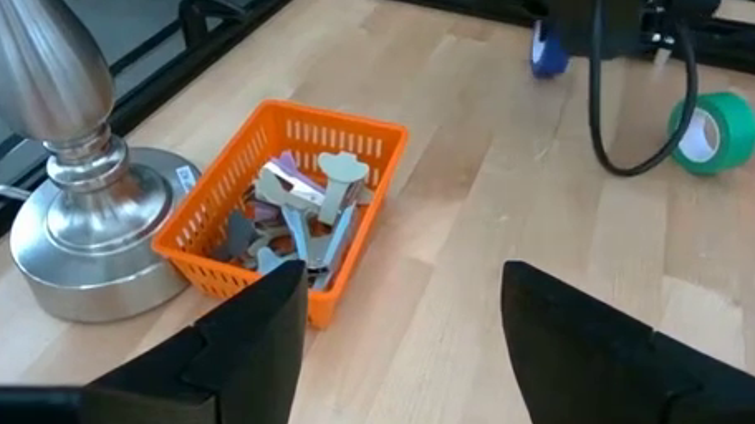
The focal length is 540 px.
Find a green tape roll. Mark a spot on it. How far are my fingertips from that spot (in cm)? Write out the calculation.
Where the fingertips would meet: pixel (402, 284), depth ≈ 11.0 cm
Green tape roll: pixel (717, 146), depth ≈ 40.1 cm
Forward = object depth − fingertip depth = 40.1 − 11.0 = 29.1 cm
Right of the fingertips ≈ 26.5 cm
Down from the fingertips ≈ -5.3 cm
Straight-line distance = √(forward² + right² + down²) = √(29.1² + 26.5² + (-5.3)²) = 39.7 cm
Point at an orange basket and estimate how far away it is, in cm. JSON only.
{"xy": [287, 126], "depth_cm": 40.4}
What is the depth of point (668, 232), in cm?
38.4
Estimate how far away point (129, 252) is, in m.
0.320
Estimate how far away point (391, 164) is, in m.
0.346
